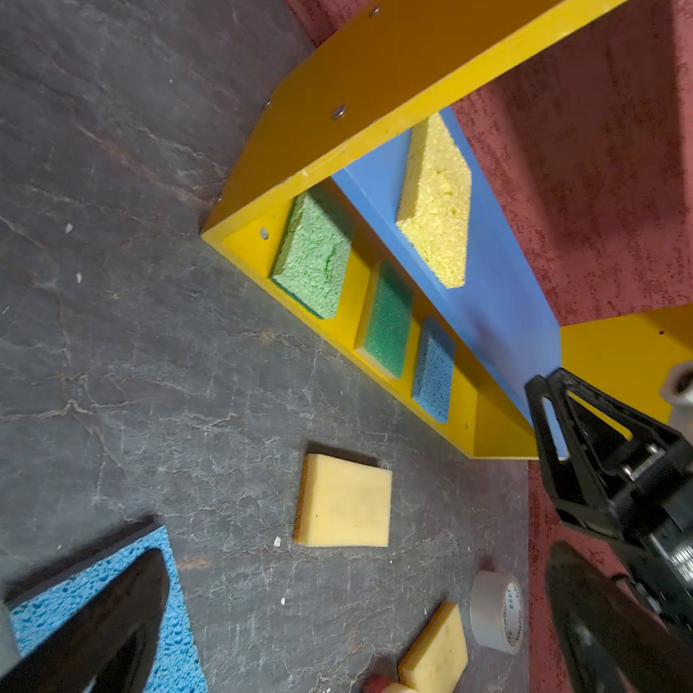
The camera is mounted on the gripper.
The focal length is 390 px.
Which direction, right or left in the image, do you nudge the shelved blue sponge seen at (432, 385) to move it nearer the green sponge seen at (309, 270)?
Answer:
left
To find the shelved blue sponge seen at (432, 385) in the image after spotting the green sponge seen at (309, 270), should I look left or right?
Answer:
right
